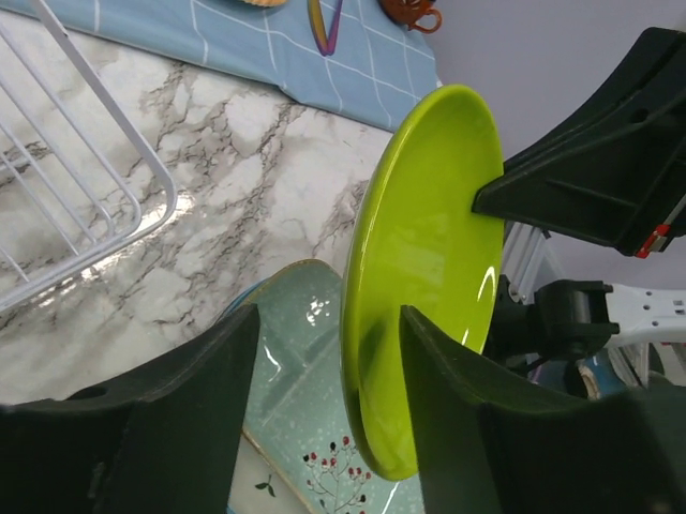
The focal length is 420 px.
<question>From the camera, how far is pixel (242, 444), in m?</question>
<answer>Around 0.295 metres.</answer>
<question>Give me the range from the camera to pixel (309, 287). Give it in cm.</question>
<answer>Approximately 32.3 centimetres.</answer>
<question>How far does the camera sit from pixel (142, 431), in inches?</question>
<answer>Maybe 2.6 inches.</answer>
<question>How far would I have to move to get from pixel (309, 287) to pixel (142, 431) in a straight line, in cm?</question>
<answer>Straight line: 25.8 centimetres.</answer>
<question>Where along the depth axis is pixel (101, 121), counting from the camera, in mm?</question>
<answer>302 millimetres or so.</answer>
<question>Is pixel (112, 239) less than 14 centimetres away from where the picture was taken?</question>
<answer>No</answer>
